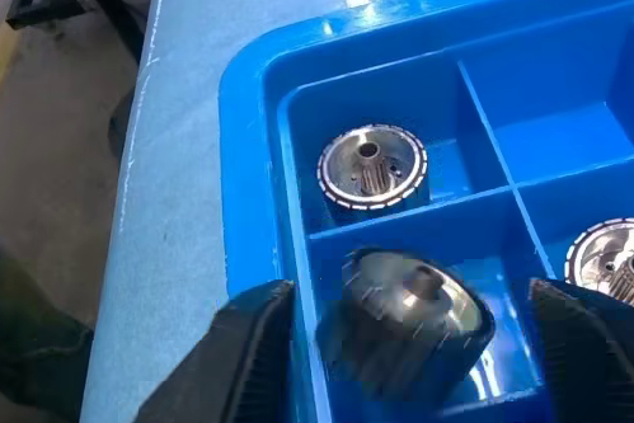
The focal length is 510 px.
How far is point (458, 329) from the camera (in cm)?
9.0
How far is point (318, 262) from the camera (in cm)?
13.3
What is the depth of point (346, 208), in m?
0.143
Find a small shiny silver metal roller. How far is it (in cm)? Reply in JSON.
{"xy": [403, 311], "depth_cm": 9.0}
